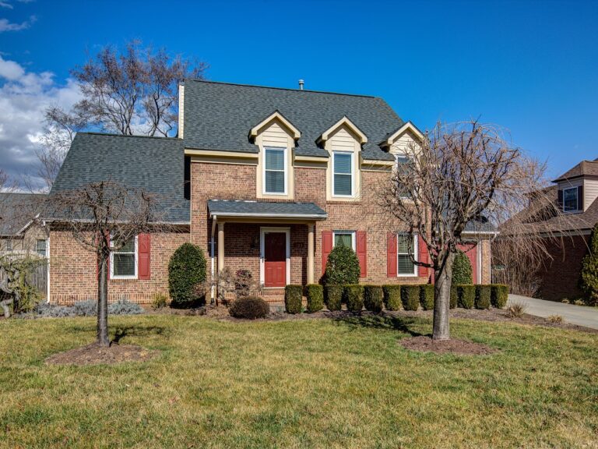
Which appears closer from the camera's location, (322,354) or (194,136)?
(322,354)

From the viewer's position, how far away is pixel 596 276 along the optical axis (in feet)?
56.5

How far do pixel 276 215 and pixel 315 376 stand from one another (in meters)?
8.05

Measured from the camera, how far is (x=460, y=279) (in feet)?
53.0

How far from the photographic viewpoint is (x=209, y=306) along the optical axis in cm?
1406

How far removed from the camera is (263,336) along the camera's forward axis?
33.5ft

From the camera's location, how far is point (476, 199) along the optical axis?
8719mm

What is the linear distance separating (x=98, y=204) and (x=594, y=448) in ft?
26.1

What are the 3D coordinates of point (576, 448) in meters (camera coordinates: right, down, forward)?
(2.87, 2.31, 4.56)

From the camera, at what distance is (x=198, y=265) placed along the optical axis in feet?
47.3

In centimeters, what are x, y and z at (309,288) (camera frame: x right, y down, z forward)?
(33, 201, 1396)

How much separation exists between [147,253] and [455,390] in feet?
38.0

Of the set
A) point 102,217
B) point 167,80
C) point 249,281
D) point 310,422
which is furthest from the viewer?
point 167,80

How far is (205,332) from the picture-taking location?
10.5 metres

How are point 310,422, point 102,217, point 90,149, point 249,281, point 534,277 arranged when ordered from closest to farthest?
point 310,422 → point 102,217 → point 249,281 → point 90,149 → point 534,277

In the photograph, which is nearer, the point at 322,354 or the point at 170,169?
the point at 322,354

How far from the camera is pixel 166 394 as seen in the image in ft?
19.9

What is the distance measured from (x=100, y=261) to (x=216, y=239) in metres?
7.46

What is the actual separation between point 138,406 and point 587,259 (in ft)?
59.3

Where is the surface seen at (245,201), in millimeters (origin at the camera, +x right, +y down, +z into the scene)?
(-1882, -811, 15578)

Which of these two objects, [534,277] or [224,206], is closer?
[224,206]

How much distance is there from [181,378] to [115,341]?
10.1 ft

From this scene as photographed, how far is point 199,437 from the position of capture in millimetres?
4754
